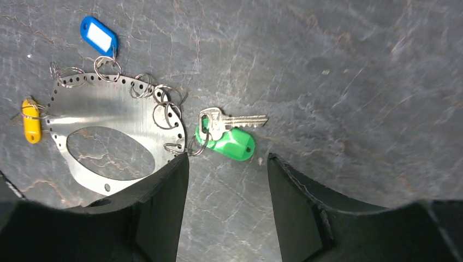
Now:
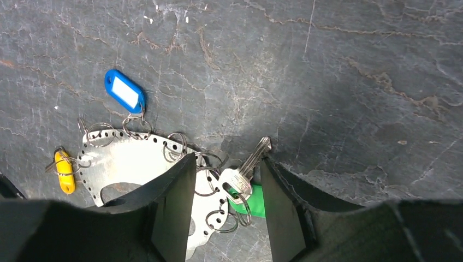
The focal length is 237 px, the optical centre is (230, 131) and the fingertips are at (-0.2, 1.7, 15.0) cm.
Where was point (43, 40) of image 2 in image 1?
out of view
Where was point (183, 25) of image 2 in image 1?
out of view
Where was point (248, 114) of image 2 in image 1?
[206, 54]
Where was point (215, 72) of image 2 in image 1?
[181, 17]
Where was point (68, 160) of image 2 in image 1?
[36, 108]
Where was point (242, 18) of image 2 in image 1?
out of view
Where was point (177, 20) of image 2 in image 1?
out of view
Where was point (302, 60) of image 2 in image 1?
[252, 5]
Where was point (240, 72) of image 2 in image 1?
[202, 17]
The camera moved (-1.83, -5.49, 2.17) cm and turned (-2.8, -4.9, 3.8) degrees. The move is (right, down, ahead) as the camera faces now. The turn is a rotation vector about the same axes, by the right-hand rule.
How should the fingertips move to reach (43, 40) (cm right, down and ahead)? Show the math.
Match in image 1: out of view, so can't triangulate
Estimated depth ≈ 22.7 cm
Right of the camera ≈ -18.1 cm
Down from the camera ≈ -8.9 cm
From the fingertips = (right, down, depth) − fingertips = (-18.1, -8.9, 22.7) − (-0.2, 1.7, 15.0) = (-17.9, -10.6, 7.7) cm
Between the fingers? no
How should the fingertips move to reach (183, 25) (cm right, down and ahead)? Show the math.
Match in image 1: out of view, so can't triangulate
Estimated depth ≈ 16.0 cm
Right of the camera = (x − centre x) × depth ÷ focal length = (183 − 230) × 16.0 ÷ 237 = -3.2 cm
Down from the camera = (y − centre y) × depth ÷ focal length = (25 − 131) × 16.0 ÷ 237 = -7.2 cm
From the fingertips = (right, down, depth) − fingertips = (-3.2, -7.2, 16.0) − (-0.2, 1.7, 15.0) = (-3.0, -8.9, 1.0) cm
Between the fingers? no
